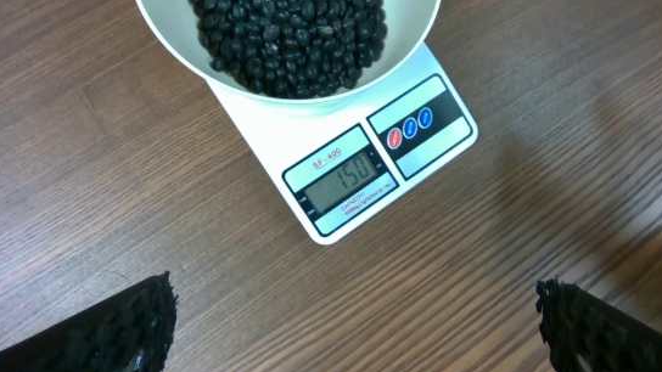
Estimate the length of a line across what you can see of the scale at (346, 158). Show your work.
Actual size ≈ 15.0 cm
Opposite edges: (266, 168), (434, 56)
Apparent size = √((434 - 266)² + (168 - 56)²) = 202 px
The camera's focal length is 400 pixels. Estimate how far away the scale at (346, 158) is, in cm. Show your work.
Depth = focal length × actual size / apparent size = 400 × 15.0 / 202 = 29.7 cm
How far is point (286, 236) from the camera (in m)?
0.289
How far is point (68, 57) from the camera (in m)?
0.281
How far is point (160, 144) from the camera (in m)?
0.283
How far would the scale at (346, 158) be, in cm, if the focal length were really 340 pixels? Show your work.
Depth = focal length × actual size / apparent size = 340 × 15.0 / 202 = 25.2 cm
